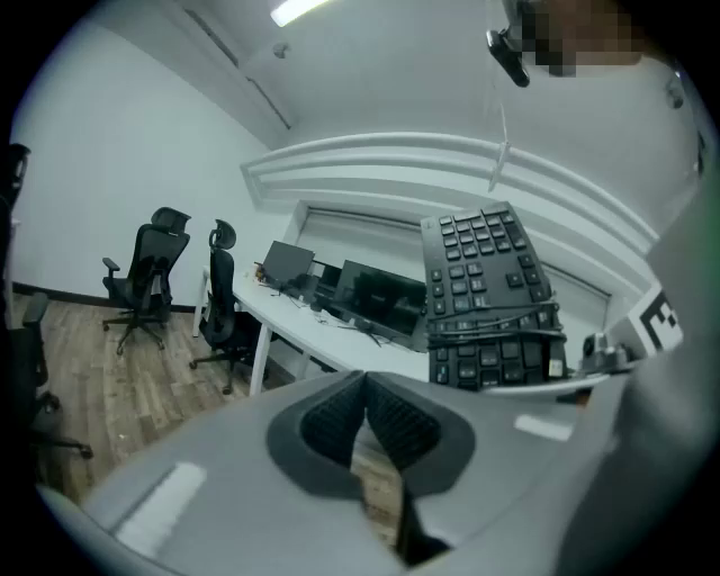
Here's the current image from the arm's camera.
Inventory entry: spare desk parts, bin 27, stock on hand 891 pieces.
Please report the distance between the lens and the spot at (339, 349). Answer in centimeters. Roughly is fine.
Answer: 78
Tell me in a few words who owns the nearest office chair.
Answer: Can't tell from a photo.
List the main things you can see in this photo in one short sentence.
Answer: I can see a keyboard, black office chairs, monitors on a white desk, pipes along the wall, a wood-look floor and part of a gripper.
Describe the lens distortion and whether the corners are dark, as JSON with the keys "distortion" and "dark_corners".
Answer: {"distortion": "strong fisheye", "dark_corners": true}
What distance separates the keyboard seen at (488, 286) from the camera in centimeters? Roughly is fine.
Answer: 15
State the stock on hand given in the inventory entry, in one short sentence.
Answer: The stock on hand is 891 pieces.
